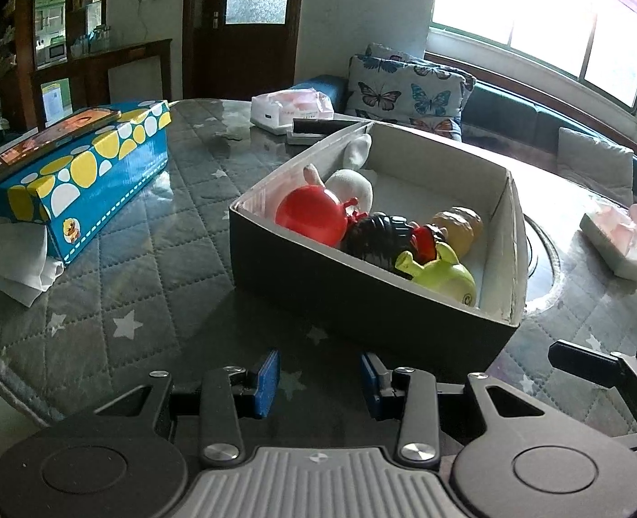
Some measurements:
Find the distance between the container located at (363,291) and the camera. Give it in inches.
The camera is 7.3 inches from the container located at (363,291).

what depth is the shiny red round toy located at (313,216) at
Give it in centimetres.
Estimated at 21.5 centimetres.

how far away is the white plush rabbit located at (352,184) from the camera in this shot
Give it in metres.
That's 0.298 metres.

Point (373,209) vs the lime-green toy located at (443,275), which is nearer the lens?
The lime-green toy located at (443,275) is nearer the lens.

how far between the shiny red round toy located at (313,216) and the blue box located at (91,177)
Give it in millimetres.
About 211 millimetres.

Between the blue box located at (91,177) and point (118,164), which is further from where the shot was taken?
Looks like point (118,164).

